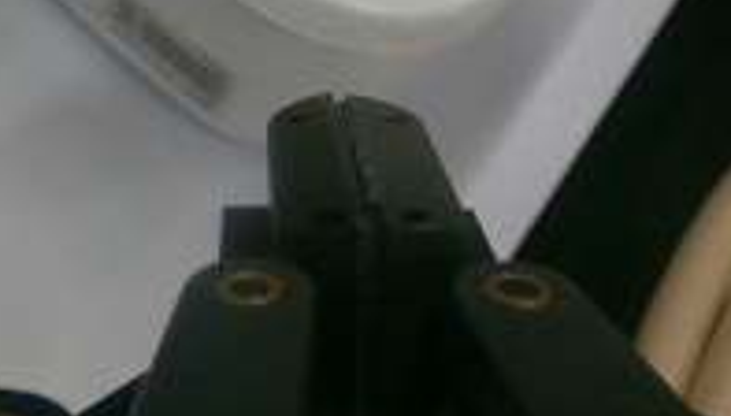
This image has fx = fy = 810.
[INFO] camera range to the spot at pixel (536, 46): 8.3 inches
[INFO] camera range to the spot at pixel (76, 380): 5.4 inches
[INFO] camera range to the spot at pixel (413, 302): 3.4 inches
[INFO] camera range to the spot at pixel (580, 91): 8.4 inches
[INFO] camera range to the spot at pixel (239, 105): 6.1 inches
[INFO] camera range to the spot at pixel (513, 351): 2.8 inches
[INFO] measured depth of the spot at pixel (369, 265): 3.4 inches
